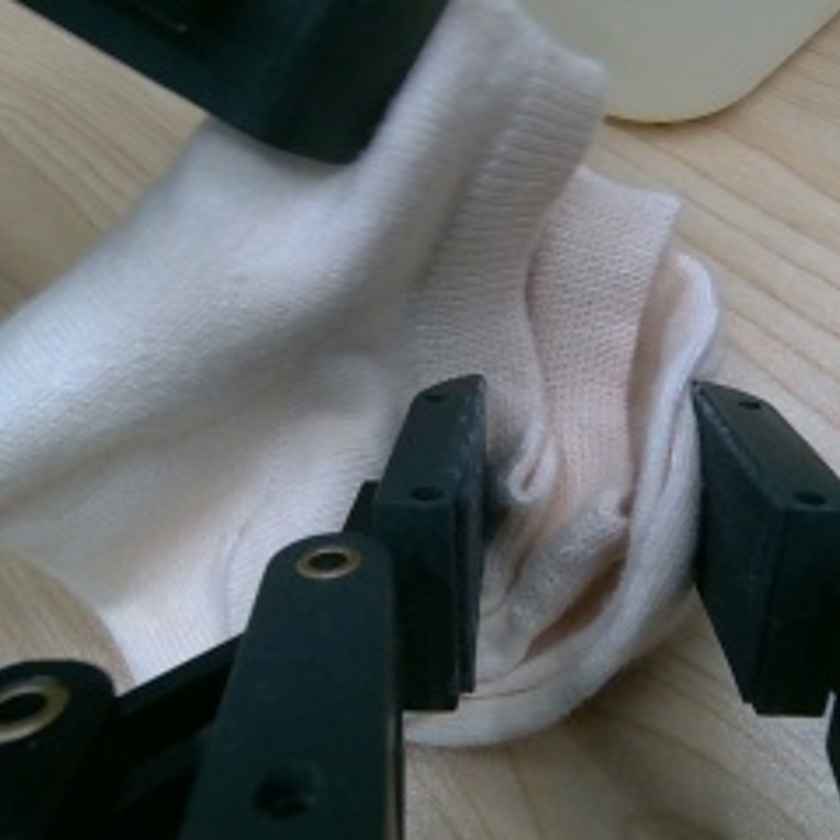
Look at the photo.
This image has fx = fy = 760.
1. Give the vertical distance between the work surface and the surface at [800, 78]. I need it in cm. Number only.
0.0
